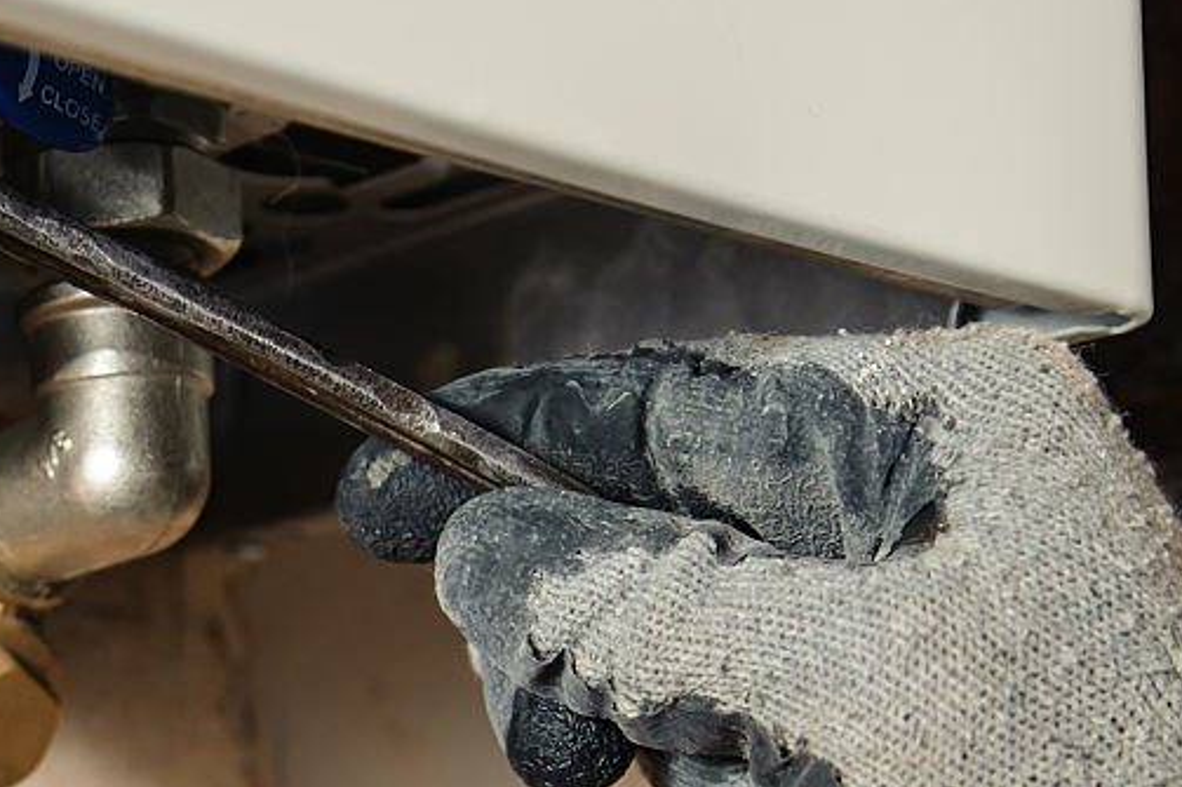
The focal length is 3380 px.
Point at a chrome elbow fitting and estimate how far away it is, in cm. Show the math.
Pixel: (90, 449)
Edge pixels: (12, 590), (153, 325)
Size in the image = sqrt((153 - 12)**2 + (590 - 325)**2) = 300 px
Actual size ~ 5.3 cm
Distance from the camera = focal length * actual size / size in the image = 3380 * 5.3 / 300 = 59.7 cm
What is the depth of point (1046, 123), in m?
0.554
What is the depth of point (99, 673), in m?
0.737
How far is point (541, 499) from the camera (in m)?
0.547
